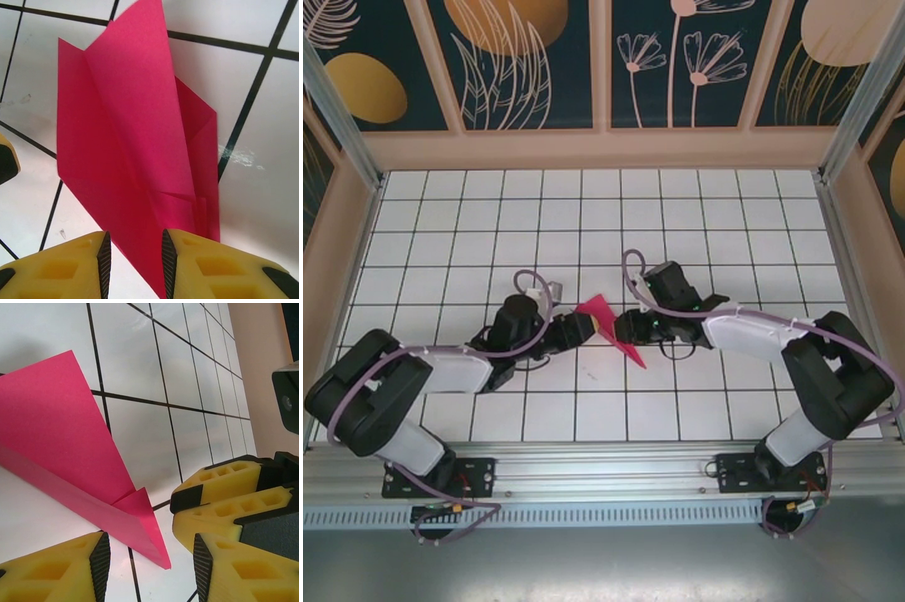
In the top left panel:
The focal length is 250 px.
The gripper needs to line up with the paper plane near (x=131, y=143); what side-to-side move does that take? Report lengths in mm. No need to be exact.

Left: 2 mm.

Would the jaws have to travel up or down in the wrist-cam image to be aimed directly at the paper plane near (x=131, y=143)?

Up.

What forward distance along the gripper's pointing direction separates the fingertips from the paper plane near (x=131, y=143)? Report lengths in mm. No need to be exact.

58 mm.

